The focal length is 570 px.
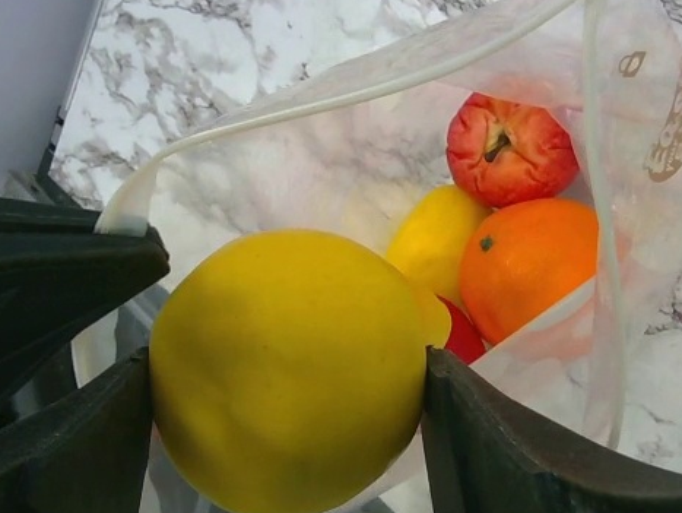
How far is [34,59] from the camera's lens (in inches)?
22.35

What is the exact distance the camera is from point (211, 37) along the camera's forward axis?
1.512 feet

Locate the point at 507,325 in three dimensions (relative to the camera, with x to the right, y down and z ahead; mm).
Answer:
(70, 29, 244)

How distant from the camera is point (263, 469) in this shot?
0.374 ft

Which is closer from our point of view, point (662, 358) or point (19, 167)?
point (662, 358)

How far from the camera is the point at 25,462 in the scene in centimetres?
7.5

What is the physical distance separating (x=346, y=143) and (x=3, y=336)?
0.29 meters

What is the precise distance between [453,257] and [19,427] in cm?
23.7

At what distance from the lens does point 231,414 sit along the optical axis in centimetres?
11.5

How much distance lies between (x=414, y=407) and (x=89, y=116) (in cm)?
52.1

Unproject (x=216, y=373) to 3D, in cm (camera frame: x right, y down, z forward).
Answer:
(-2.6, 2.4, 11.8)

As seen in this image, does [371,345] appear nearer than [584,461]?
No

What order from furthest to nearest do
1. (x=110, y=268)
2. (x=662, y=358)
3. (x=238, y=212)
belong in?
(x=238, y=212) → (x=662, y=358) → (x=110, y=268)

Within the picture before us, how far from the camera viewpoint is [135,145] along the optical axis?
51.1cm

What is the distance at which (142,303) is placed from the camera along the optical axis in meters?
0.50

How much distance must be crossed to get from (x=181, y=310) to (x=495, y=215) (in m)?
0.18

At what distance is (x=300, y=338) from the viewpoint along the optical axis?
0.12 meters

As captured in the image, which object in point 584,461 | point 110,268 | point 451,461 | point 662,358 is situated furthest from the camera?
point 662,358

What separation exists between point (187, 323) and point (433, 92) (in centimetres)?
27.9

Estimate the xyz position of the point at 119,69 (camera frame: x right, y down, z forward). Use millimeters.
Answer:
(-203, -170, 522)

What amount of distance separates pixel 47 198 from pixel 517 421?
61.1cm

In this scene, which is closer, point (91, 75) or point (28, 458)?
point (28, 458)

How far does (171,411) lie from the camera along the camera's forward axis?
123 millimetres
